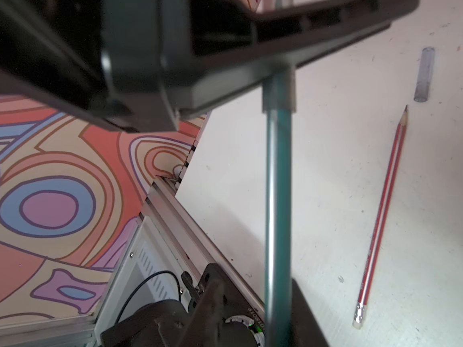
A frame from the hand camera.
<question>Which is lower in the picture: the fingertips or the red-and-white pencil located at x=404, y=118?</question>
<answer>the fingertips</answer>
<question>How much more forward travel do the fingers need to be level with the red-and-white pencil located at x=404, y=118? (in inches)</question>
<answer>about 6.7 inches</answer>
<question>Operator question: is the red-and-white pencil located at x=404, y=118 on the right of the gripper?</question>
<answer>yes</answer>
